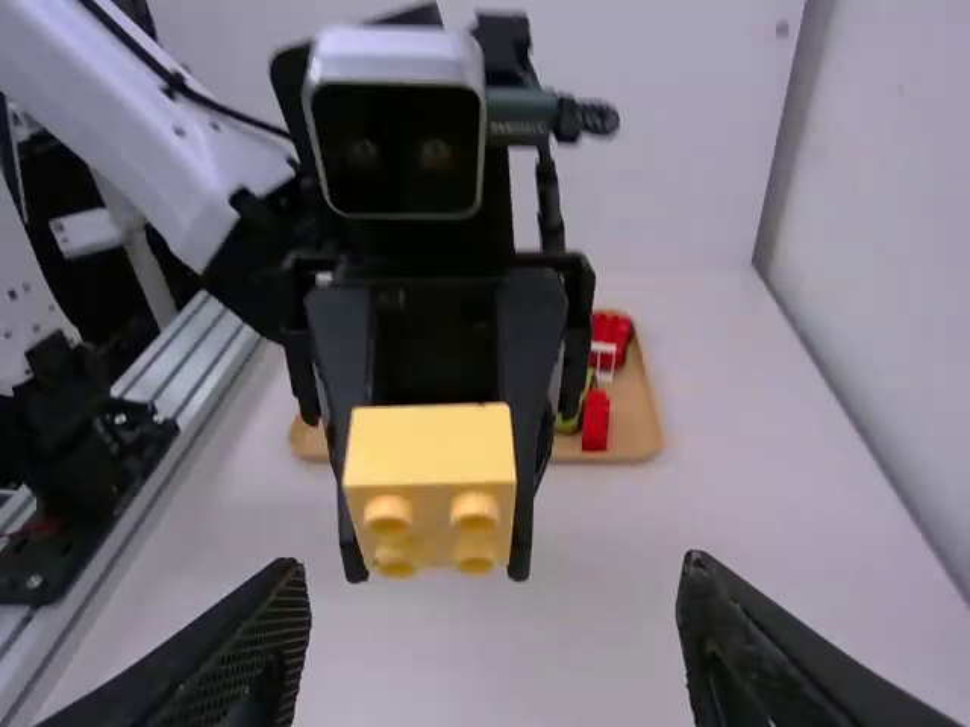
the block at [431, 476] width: 3.1 centimeters.
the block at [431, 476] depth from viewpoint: 10.8 centimeters.
